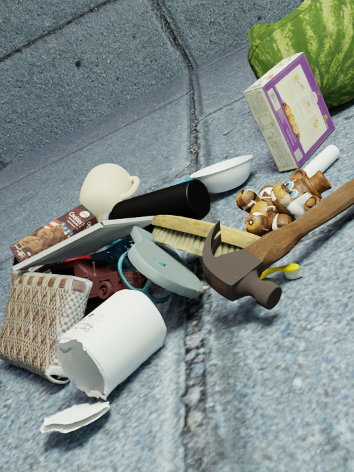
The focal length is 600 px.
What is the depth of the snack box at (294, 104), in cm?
97.0
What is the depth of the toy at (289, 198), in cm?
76.6
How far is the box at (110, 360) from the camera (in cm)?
61.5
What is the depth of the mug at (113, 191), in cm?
116.5
